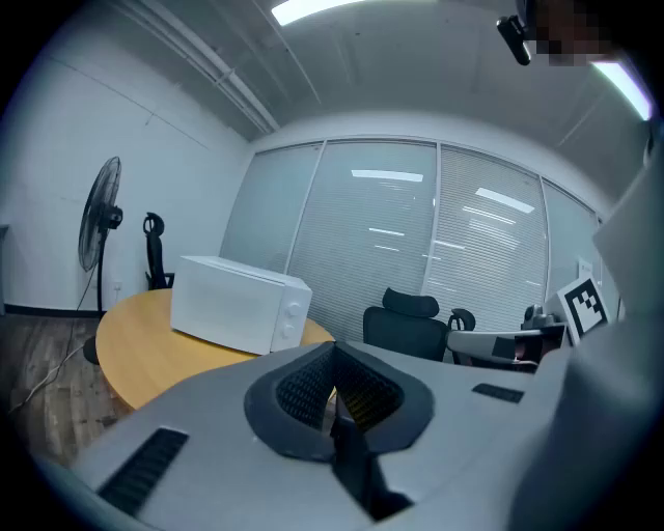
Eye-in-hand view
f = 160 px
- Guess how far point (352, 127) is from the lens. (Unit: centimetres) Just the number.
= 127.4
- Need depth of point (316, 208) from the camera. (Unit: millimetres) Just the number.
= 1301
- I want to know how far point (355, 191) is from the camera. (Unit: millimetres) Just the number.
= 1210
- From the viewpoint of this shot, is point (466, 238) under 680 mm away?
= No.
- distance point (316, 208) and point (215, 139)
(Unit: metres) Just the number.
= 1.632
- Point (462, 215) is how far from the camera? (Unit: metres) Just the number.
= 0.915
